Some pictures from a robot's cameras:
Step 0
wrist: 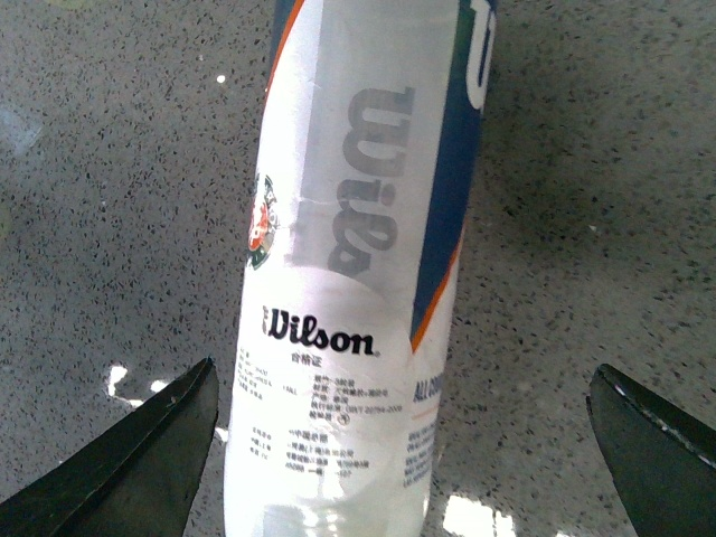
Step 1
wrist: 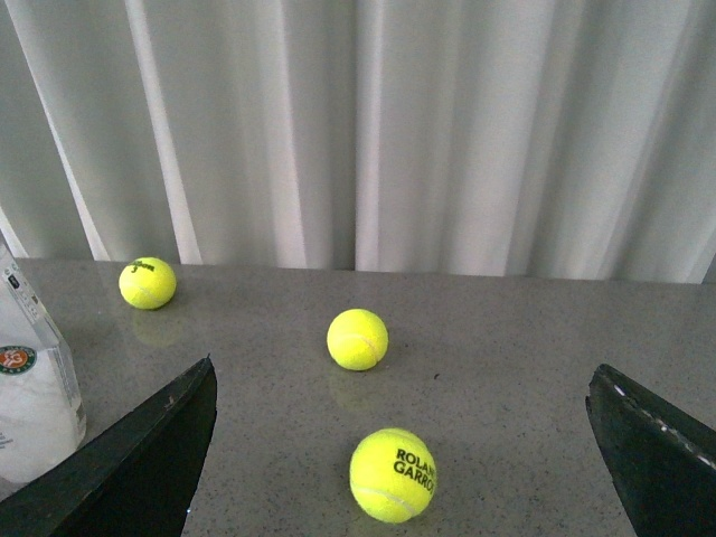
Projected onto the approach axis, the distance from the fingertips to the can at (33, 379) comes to 0.174 meters.
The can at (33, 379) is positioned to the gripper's left.
